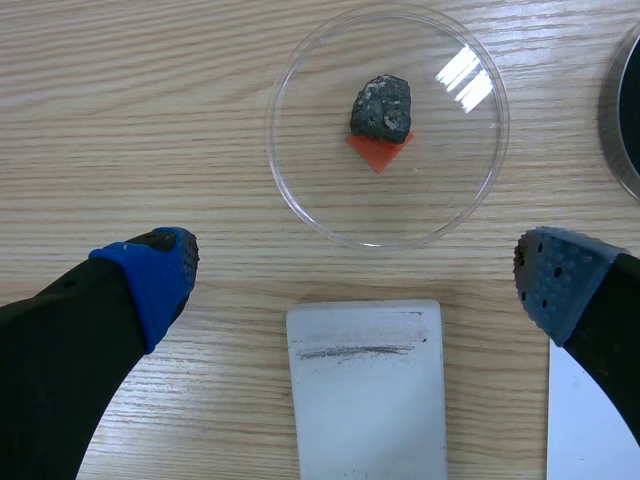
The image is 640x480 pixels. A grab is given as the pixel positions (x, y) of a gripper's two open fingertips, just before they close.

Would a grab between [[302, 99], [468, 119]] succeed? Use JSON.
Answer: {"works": true}

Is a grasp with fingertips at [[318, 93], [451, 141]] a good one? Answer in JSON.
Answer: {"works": true}

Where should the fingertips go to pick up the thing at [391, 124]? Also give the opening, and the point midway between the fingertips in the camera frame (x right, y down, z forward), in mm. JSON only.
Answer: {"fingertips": [[324, 120], [439, 106]], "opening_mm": 45, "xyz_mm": [22, -52, 154]}

